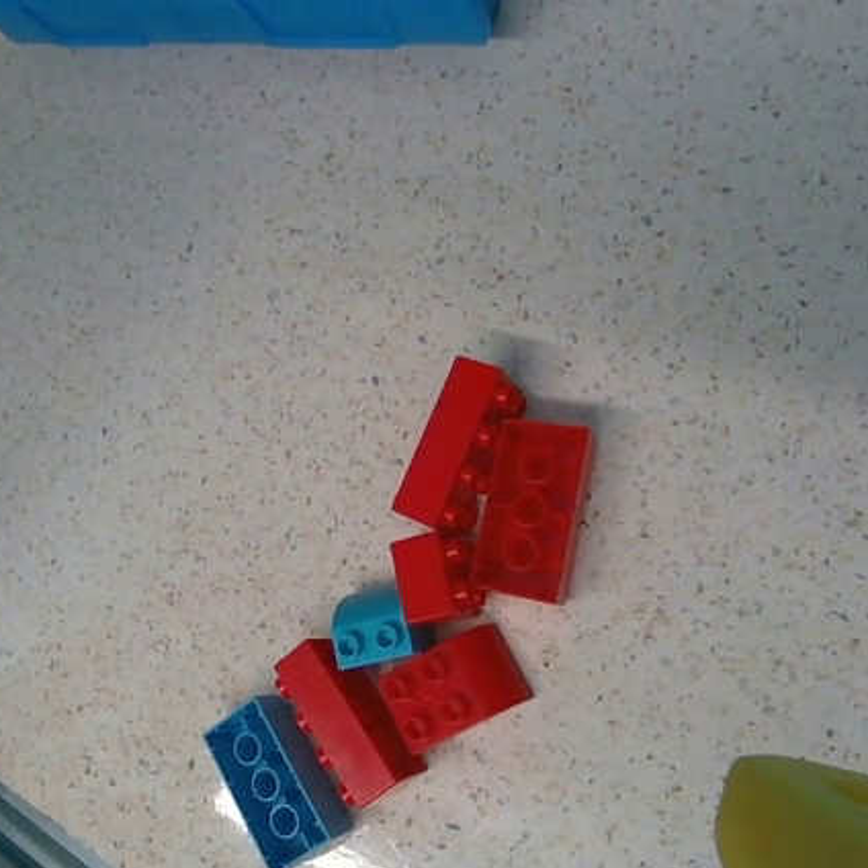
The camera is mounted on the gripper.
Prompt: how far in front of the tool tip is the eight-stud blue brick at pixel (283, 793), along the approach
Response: About 6.6 inches.

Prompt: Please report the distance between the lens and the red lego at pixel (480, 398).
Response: Estimated at 11.6 inches.

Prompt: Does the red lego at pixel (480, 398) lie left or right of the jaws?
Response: right

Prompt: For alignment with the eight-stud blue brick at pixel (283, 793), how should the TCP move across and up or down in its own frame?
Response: Move the gripper 0.6 inches left and 6.9 inches down.

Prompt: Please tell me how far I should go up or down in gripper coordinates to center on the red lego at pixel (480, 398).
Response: The up/down offset of the red lego at pixel (480, 398) from the tool axis, in the gripper's own frame, is 1.0 inches down.

